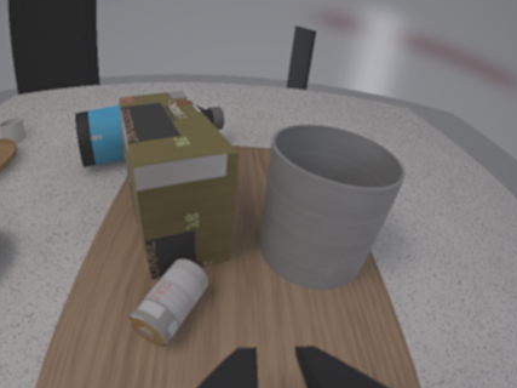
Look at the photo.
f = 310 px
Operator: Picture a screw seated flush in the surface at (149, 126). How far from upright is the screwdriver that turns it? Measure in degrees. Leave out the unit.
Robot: 0
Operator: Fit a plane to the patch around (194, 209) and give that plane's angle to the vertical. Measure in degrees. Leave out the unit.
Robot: 0
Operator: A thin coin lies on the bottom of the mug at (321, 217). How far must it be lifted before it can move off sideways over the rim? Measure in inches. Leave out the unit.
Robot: 3
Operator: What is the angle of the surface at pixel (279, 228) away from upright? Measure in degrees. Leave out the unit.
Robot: 2
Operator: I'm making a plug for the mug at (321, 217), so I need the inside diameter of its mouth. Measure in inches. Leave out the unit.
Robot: 3
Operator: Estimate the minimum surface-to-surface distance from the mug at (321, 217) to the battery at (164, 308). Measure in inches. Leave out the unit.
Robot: 2
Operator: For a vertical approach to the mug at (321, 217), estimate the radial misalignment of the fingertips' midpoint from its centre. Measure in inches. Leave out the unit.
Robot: 5
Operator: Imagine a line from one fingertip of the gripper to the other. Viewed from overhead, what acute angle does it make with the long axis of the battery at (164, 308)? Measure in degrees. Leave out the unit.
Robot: 67
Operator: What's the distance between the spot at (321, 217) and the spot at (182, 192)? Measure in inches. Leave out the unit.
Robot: 3
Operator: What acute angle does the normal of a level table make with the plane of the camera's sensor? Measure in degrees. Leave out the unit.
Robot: 33
